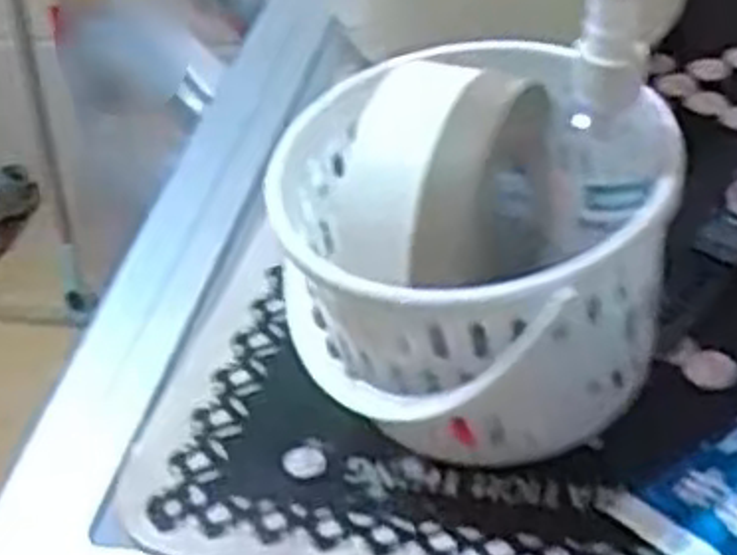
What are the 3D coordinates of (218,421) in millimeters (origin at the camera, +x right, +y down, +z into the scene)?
(-54, 53, 456)

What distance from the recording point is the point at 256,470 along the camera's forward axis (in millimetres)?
438

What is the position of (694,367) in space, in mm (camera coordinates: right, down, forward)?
(121, 34, 444)

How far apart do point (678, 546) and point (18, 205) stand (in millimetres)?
1927

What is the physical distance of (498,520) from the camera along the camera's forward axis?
0.407m

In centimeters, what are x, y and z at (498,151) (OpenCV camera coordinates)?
(4.1, -4.0, 37.8)

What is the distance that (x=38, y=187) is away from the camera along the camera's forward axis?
221.5 cm

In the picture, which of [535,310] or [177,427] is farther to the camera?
[177,427]

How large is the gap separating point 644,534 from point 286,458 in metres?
0.129

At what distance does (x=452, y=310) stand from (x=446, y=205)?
0.033 metres

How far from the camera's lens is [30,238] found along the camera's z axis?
209.6 cm

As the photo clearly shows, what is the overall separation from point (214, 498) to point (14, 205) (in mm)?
1834

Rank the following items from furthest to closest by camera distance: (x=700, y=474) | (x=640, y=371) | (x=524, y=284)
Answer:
(x=640, y=371)
(x=700, y=474)
(x=524, y=284)

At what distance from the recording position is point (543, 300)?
0.352 meters

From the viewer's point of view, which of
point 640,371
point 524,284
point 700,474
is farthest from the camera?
point 640,371

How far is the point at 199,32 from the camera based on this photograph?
1.922 meters

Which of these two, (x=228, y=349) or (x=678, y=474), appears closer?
(x=678, y=474)

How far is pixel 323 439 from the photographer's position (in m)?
0.440

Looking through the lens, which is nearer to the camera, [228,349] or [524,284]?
[524,284]

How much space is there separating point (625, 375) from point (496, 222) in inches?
3.38

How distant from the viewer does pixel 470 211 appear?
0.378 m

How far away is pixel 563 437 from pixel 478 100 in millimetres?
122

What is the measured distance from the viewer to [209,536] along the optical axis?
1.374 ft
